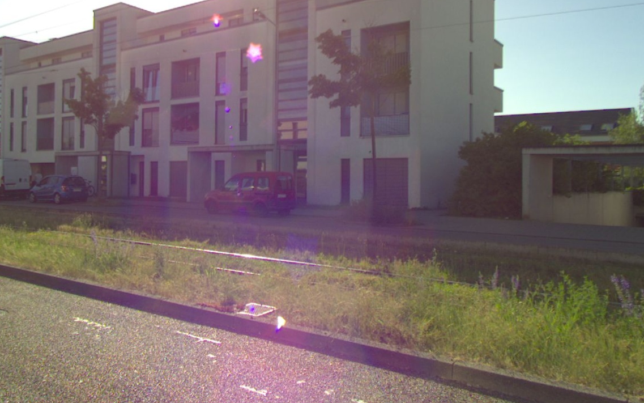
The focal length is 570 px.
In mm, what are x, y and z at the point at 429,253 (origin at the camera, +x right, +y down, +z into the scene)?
(2114, 988, 12011)

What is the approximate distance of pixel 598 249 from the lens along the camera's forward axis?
13552mm

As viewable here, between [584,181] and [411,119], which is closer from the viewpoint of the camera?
[411,119]

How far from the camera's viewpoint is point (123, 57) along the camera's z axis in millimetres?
36667

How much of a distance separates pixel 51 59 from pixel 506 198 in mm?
38453

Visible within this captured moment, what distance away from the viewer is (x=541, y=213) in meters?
22.7

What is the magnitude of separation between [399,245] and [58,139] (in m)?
35.3

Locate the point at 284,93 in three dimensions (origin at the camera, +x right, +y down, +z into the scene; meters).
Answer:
(-2.14, -5.83, 31.37)

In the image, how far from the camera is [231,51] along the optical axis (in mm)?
31796

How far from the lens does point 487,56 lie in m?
35.4

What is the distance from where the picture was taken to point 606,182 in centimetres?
3132

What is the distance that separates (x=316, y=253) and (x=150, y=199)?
2368 centimetres

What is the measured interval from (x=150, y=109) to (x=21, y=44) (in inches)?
791

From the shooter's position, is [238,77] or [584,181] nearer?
[584,181]

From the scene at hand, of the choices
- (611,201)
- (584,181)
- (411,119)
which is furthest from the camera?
(611,201)

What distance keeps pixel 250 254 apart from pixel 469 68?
24.9m

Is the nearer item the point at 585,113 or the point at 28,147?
the point at 28,147

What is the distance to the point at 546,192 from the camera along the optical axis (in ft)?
76.2

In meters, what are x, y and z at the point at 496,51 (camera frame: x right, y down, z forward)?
(10.75, -9.15, 37.08)

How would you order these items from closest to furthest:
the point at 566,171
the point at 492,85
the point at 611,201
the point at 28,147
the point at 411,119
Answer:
the point at 566,171, the point at 411,119, the point at 611,201, the point at 492,85, the point at 28,147

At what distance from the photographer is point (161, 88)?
34824 millimetres

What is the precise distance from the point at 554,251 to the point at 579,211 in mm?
16756

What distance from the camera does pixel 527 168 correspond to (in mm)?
21677
